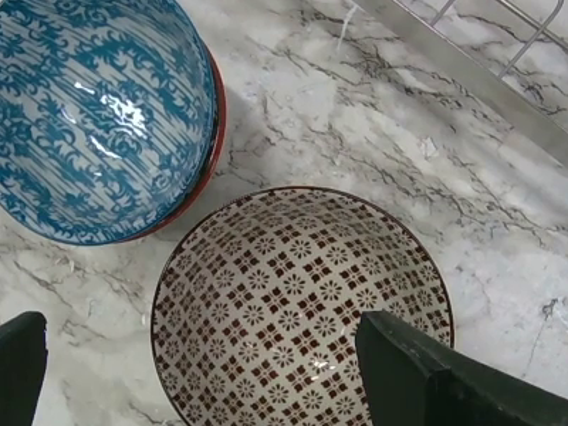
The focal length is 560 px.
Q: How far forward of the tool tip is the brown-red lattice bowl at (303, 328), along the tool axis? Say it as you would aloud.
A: two inches
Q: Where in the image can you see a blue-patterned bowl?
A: (90, 101)
